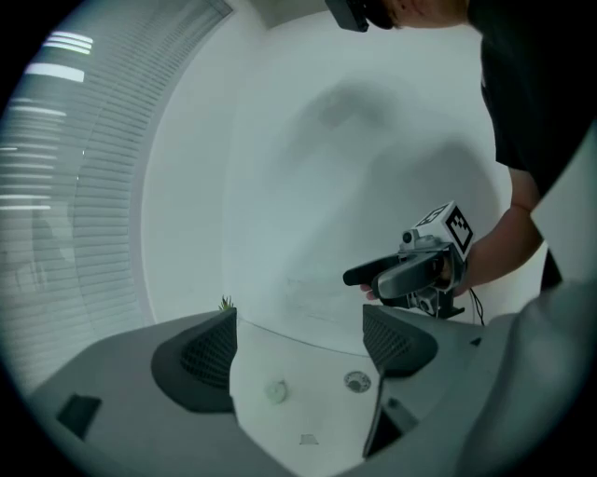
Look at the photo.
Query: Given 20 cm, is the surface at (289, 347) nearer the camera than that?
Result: No.
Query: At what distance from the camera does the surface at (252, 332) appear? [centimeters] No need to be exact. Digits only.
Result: 44
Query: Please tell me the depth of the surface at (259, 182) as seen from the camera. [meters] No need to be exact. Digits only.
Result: 0.44
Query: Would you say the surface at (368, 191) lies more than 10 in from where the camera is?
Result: Yes.
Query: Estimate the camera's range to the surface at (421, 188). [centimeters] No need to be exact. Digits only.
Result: 28
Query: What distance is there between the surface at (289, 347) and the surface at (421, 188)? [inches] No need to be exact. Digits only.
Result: 23
